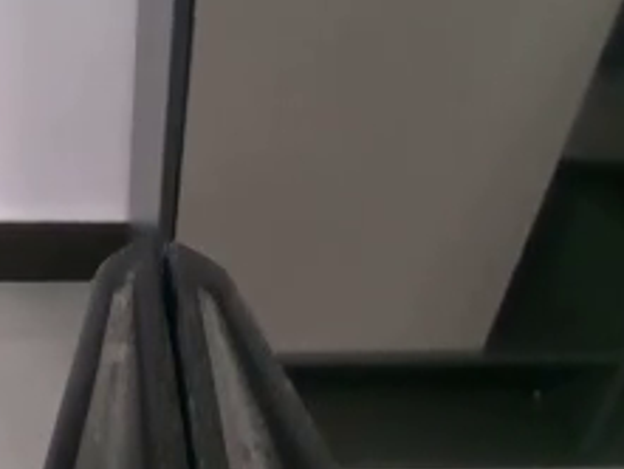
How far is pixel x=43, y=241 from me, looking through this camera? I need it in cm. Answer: Close to 67.1 cm.
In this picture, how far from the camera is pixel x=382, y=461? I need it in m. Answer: Estimated at 0.593 m.
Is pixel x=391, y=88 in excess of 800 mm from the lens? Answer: no
